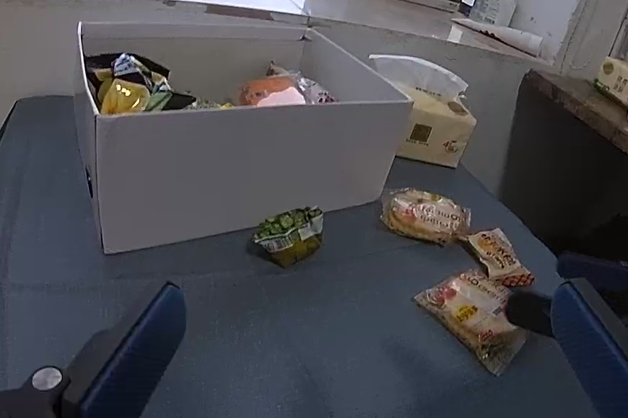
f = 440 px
**Question:** Planning a pinch grasp on the green packet seen at <294, 235>: how wide is it? Reply in plain English.
**Answer:** Maybe 5.4 centimetres.

**Question:** Quick one: depth of the green packet seen at <294, 235>? Reply in plain English.
**Answer:** Depth: 34.3 centimetres.

**Question:** Determine the distance from the white box seen at <169, 176> to the green packet seen at <294, 235>. Reply in plain English.
**Answer:** Close to 10.7 centimetres.

